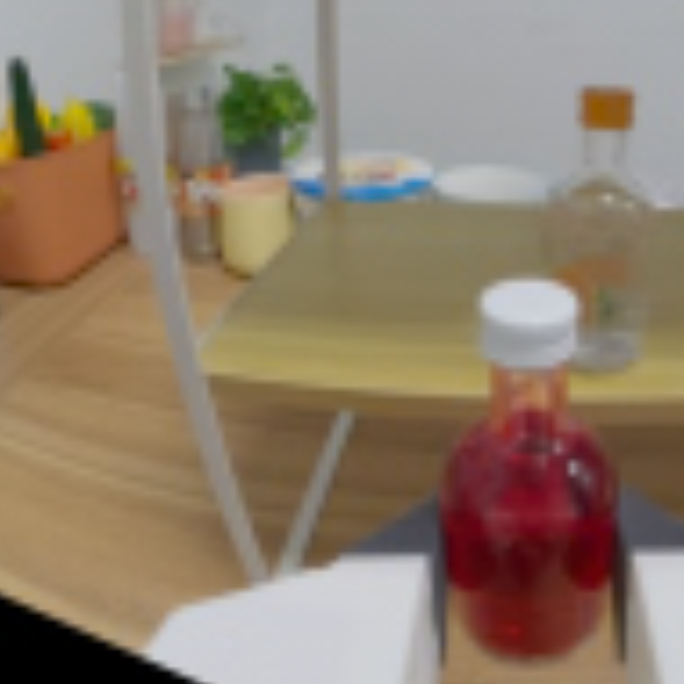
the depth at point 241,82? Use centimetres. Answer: 136.1 centimetres
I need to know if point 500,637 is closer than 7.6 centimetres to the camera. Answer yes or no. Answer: no
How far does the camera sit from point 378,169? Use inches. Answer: 24.6 inches
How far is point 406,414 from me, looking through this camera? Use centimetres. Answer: 21.9 centimetres
